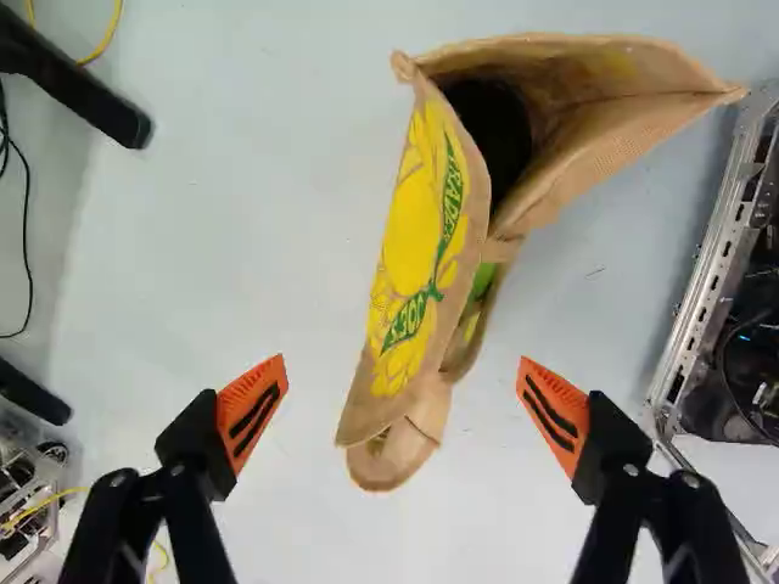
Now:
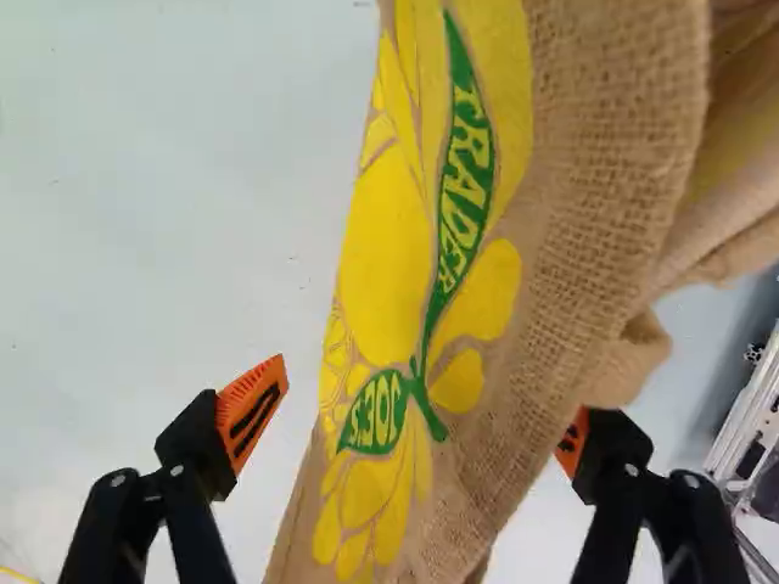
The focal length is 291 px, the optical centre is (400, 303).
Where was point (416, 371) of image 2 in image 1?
[431, 284]
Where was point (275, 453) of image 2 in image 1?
[327, 383]
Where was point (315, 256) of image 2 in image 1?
[365, 237]
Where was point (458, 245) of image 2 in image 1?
[451, 219]
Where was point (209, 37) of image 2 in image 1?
[306, 96]
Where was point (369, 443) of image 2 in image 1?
[403, 336]
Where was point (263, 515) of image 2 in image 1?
[314, 435]
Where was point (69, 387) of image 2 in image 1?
[183, 331]
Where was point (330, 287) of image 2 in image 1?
[374, 259]
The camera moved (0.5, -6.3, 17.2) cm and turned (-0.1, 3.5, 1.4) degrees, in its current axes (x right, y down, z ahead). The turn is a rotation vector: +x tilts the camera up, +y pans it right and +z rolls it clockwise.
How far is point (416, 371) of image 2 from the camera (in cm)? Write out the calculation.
In image 1: (431, 284)
Lens distortion: small
Corrected for the turn = (431, 284) rotated by (0.1, -3.5, -1.4) degrees = (413, 283)
Parallax in y = 283 - 371 = -88 px
Pixels from centre = 283 - 303 = -20 px
Depth = (focal length * move down - pixels from centre * move ahead) / parallax = (291 * (-6.3) - (-20) * 17.2) / (-88) = (-1833.3 - (-344)) / (-88) = -1489.3 / (-88) = 16.9 cm
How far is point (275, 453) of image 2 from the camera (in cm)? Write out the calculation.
In image 1: (327, 383)
Lens distortion: small
Corrected for the turn = (327, 383) rotated by (0.1, -3.5, -1.4) degrees = (310, 386)
Parallax in y = 386 - 453 = -67 px
Pixels from centre = 386 - 303 = 83 px
Depth = (focal length * move down - pixels from centre * move ahead) / parallax = (291 * (-6.3) - 83 * 17.2) / (-67) = (-1833.3 - 1427.6) / (-67) = -3260.9 / (-67) = 48.7 cm
